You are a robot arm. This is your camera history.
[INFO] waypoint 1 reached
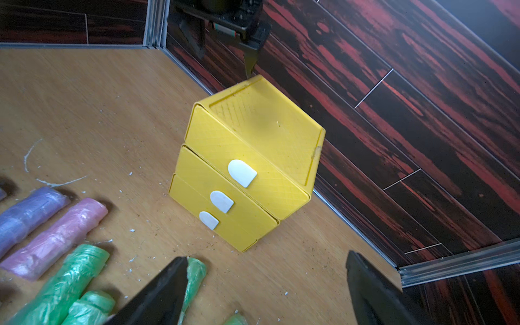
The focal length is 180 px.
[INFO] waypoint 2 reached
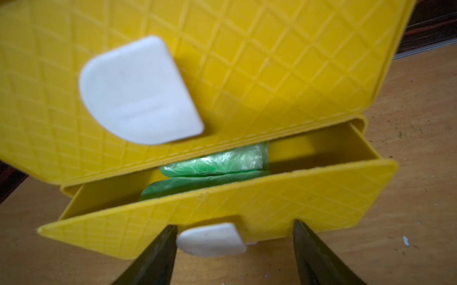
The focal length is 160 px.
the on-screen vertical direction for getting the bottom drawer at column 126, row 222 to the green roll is up
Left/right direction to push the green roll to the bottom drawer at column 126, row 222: left.
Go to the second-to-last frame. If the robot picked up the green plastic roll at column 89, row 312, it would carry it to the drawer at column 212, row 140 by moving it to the right in the frame.
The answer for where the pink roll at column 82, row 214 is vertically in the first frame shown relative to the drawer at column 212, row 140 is down.
